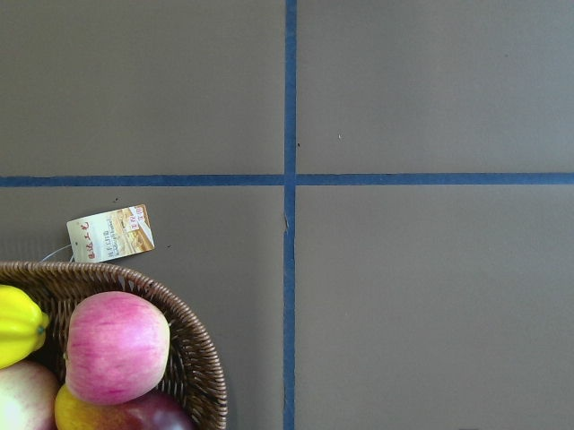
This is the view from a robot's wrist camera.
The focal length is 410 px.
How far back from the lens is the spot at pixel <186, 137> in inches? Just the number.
15

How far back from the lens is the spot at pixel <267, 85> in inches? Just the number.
15

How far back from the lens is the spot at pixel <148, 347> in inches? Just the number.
12

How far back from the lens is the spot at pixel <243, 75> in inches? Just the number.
15

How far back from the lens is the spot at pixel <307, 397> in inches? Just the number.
14

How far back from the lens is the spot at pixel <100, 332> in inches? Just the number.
11

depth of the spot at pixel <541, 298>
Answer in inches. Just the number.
14

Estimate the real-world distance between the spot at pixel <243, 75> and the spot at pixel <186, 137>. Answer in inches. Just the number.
3

